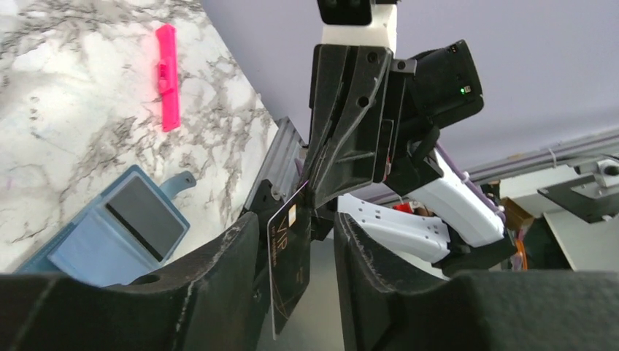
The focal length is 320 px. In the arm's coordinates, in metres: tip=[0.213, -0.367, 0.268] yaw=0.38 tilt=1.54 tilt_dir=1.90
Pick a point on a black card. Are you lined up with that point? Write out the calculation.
Black card: at (289, 223)
Going straight down, the gripper lands at: (28, 298)
Gap right in the image ≈ 0.016 m
Gap up in the image ≈ 0.011 m
Image right, in the arm's axes = (cos(yaw), sin(yaw)) = (cos(0.38), sin(0.38)) = (0.929, 0.371)
Image up, in the arm's axes = (-sin(yaw), cos(yaw)) = (-0.371, 0.929)
Move = gap right * image right + gap up * image up = 0.016 * (0.929, 0.371) + 0.011 * (-0.371, 0.929) = (0.011, 0.016) m
New position = tip + move = (0.213, -0.367) + (0.011, 0.016) = (0.224, -0.351) m
Length of the move = sqrt(0.011^2 + 0.016^2) = 0.019 m
Lined up (within 0.02 m)? 0.019 < 0.02, so yes
